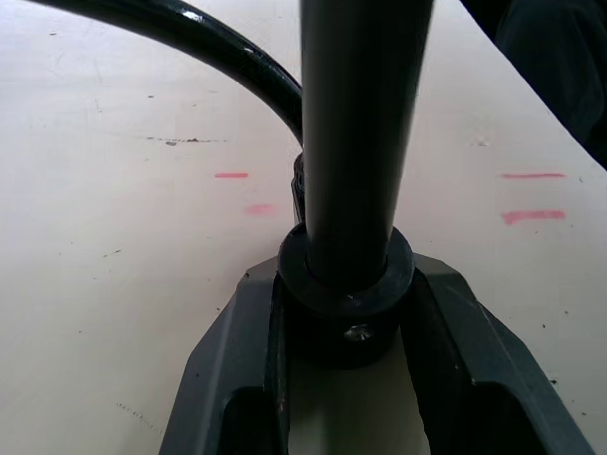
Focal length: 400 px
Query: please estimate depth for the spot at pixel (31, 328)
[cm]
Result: 9.0 centimetres
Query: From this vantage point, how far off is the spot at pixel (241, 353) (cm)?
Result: 6.0 centimetres
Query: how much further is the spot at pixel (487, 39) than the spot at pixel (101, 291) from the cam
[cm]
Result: 11.6 centimetres
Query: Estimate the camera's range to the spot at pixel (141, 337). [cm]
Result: 8.8 centimetres
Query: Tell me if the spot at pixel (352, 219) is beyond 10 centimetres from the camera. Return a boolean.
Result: False
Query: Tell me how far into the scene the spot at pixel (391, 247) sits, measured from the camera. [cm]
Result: 7.9 centimetres
